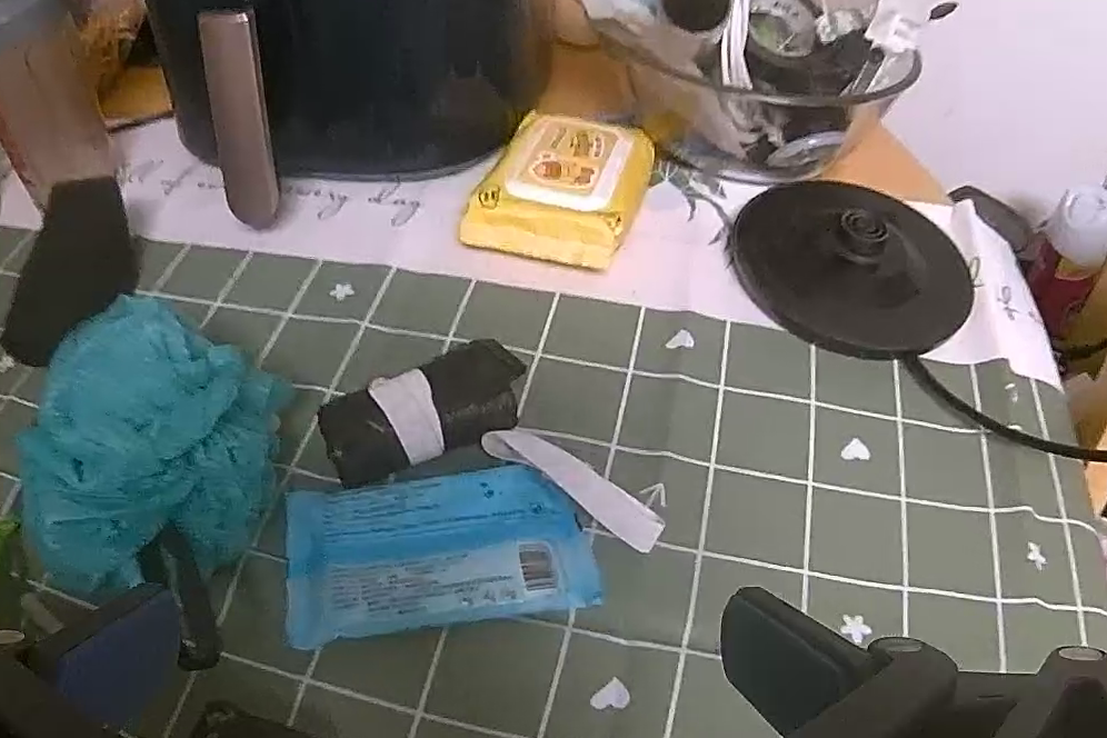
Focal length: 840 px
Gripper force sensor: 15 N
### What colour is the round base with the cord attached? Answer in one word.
Black

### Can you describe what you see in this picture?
A table with a green checked cloth holds a mesh bath pouf, soft packs, a dark roll with a pale band and a round black base with a cord, with a dark appliance and a glass bowl of odds and ends behind them.

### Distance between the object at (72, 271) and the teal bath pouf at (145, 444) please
16.9 cm

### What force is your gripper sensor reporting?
15 N

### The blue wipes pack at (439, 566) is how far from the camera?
33.8 cm

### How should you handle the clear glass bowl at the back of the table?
Grip it gently and keep it level, since glass can break and its contents could spill.

